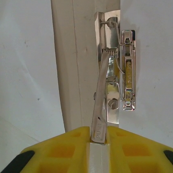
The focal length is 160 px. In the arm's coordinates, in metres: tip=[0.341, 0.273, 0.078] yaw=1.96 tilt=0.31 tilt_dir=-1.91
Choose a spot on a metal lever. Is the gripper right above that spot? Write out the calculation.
Metal lever: pixel (100, 91)
Where the gripper would land: (98, 133)
Offset right in the picture ≈ -0.003 m
Offset up in the picture ≈ 0.020 m
Picture right, in the arm's axes = (cos(yaw), sin(yaw)) = (cos(1.96), sin(1.96)) = (-0.379, 0.925)
Picture up, in the arm's axes = (-sin(yaw), cos(yaw)) = (-0.925, -0.379)
Move = offset right * picture right + offset up * picture up = -0.003 * (-0.379, 0.925) + 0.020 * (-0.925, -0.379) = (-0.017, -0.010) m
New position = tip + move = (0.341, 0.273) + (-0.017, -0.010) = (0.324, 0.263) m
Distance to move = sqrt((-0.017)^2 + (-0.010)^2) = 0.01972 m
Lined up (within 0.02 m)? 0.01972 < 0.02, so yes
